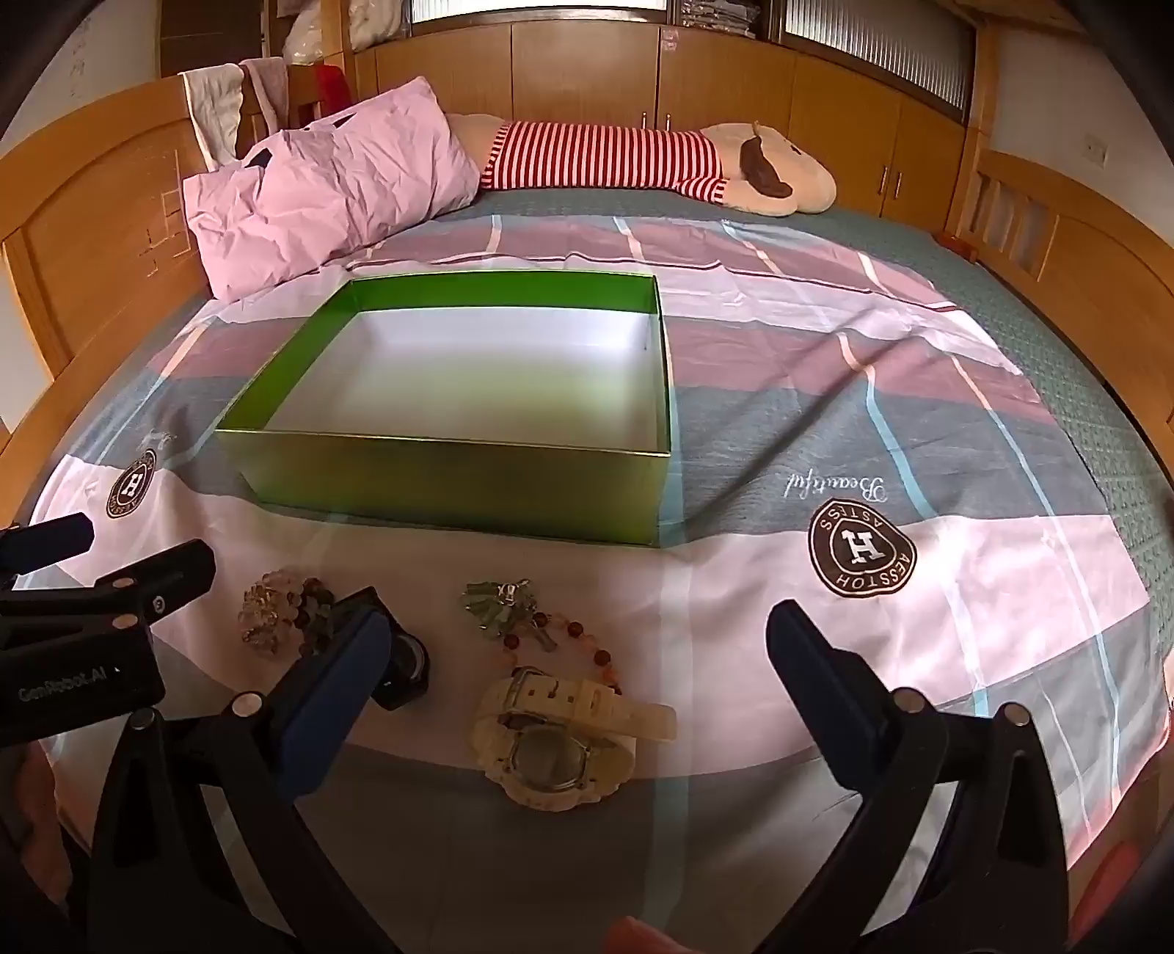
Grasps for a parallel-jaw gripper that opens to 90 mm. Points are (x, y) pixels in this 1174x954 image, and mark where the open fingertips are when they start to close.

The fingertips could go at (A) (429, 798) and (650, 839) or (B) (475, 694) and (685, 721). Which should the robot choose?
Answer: B

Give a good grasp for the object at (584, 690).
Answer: [[571, 768], [585, 672]]

